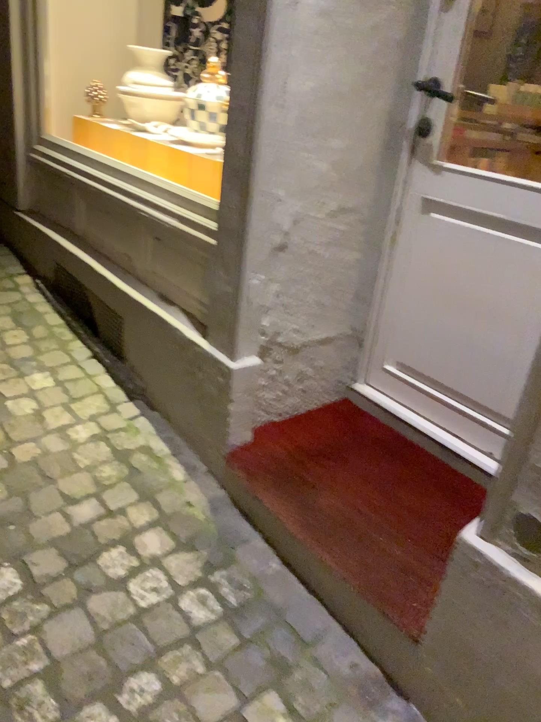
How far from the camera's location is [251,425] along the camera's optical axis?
70.7 inches

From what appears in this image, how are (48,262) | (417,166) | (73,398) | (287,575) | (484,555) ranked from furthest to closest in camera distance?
(48,262) → (73,398) → (417,166) → (287,575) → (484,555)

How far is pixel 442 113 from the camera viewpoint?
1.65 m

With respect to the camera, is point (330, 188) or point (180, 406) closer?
point (330, 188)

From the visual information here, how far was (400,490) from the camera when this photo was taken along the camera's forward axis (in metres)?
1.63

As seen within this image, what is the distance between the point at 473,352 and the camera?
1.68 metres

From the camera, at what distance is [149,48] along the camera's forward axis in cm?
288

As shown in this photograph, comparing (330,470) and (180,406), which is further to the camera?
(180,406)

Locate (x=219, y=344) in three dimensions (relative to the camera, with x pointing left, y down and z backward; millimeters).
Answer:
(137, -25, -1659)

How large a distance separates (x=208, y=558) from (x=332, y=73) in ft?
4.07

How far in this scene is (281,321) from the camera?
1.71 meters

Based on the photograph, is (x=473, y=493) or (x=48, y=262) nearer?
(x=473, y=493)

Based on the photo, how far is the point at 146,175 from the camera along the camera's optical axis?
2051 millimetres

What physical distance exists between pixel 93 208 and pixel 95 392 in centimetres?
77

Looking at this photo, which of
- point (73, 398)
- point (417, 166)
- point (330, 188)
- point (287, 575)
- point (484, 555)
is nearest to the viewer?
point (484, 555)

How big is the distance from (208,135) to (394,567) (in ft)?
4.83

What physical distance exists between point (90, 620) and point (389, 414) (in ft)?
3.48

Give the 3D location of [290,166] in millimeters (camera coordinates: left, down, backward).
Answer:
(-52, -465, -1497)

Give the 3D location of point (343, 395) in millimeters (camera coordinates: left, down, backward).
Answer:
(-251, 141, -2027)

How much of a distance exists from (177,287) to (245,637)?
105 centimetres

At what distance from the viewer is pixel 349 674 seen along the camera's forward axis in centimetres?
131

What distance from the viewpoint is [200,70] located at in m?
2.85

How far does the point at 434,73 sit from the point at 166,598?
1.51m
